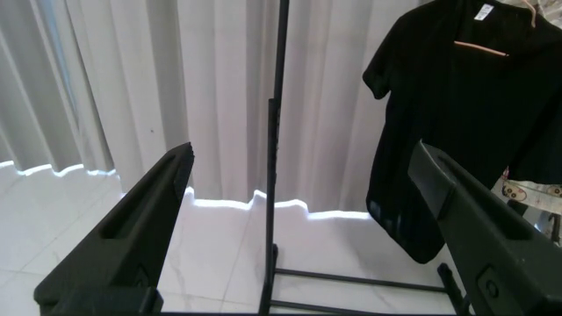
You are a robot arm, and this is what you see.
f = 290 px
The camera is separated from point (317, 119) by 1.201 m.
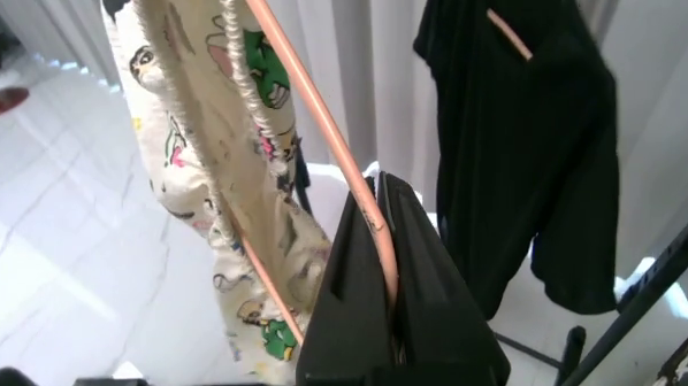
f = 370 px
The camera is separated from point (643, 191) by 0.958 m.
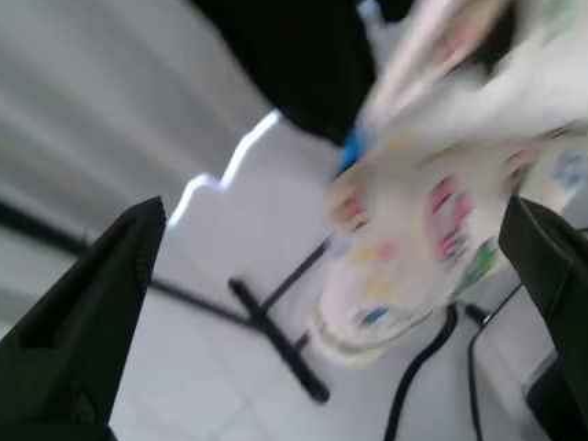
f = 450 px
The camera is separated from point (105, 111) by 1.002 m.
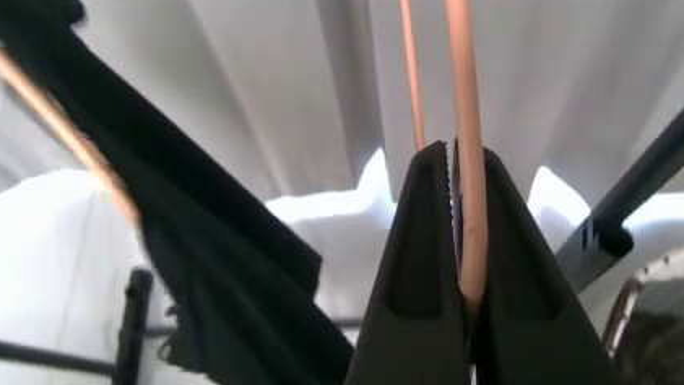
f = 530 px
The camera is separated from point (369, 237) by 1.146 m.
